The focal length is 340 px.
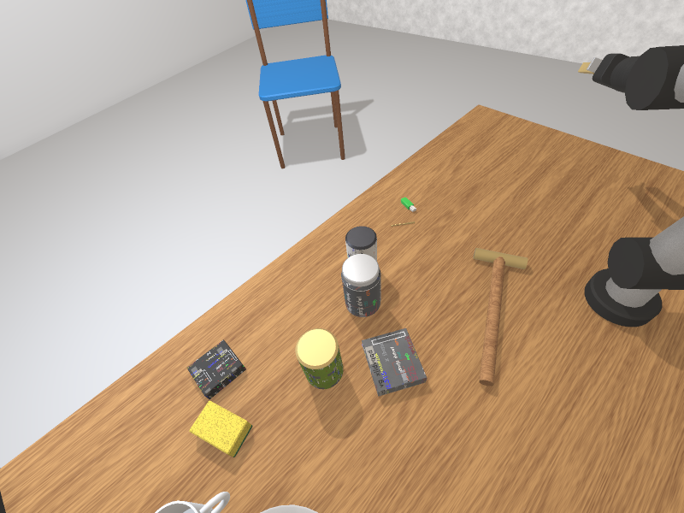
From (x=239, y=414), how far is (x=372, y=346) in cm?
27.4

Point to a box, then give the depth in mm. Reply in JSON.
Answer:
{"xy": [215, 369], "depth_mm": 662}

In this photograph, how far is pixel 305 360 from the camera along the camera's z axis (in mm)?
571

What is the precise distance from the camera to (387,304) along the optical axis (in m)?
0.749

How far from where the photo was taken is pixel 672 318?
2.212ft

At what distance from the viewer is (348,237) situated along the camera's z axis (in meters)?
0.719

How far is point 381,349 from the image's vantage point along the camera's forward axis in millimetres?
660

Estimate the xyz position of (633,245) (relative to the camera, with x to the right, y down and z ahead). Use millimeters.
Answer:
(502, -18, 591)

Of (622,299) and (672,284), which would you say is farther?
(622,299)

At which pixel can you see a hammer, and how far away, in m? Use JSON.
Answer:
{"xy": [494, 308], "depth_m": 0.693}

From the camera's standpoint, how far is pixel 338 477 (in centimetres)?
55.7

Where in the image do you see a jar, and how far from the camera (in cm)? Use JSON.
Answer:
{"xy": [362, 285], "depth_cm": 64.0}

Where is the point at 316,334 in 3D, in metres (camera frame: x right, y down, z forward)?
(-0.044, 0.136, 0.598)

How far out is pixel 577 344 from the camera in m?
0.658

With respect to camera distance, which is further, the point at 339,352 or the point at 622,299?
the point at 622,299

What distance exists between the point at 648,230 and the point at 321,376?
32.95 inches

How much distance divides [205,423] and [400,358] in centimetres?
36.2

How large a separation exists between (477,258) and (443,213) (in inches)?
6.78

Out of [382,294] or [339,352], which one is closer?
[339,352]

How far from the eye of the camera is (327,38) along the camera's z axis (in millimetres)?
1960
